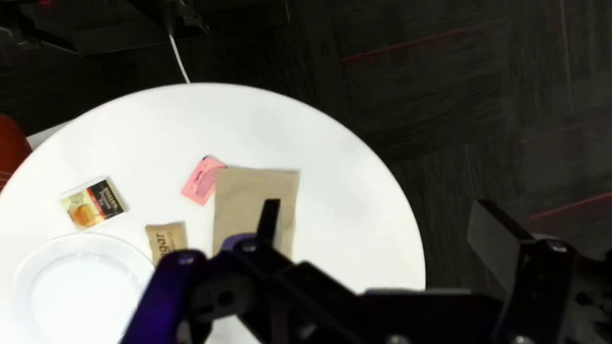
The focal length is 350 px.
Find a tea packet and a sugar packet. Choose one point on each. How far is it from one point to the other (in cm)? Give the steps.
Tea packet: at (94, 205), depth ~ 44.3 cm
Sugar packet: at (166, 238), depth ~ 46.1 cm
Offset across the image ~ 9.5 cm
Depth offset = 46.1 - 44.3 = 1.8 cm
Total distance = sqrt(offset across the image**2 + depth offset**2) = sqrt(9.5**2 + 1.8**2) = 9.7 cm
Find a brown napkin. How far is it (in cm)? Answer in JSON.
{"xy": [241, 200], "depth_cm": 46.7}
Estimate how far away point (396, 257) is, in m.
0.52
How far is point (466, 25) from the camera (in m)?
1.27
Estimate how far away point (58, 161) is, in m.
0.43
